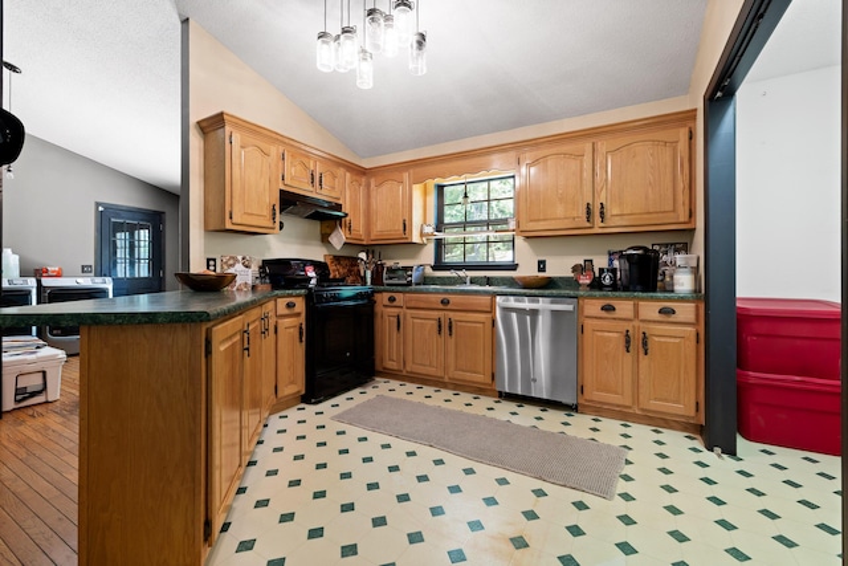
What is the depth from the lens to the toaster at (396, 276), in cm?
389.8
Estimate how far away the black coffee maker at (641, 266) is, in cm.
273.8
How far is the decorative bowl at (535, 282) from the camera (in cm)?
334.8
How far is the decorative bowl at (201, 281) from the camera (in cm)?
222.5
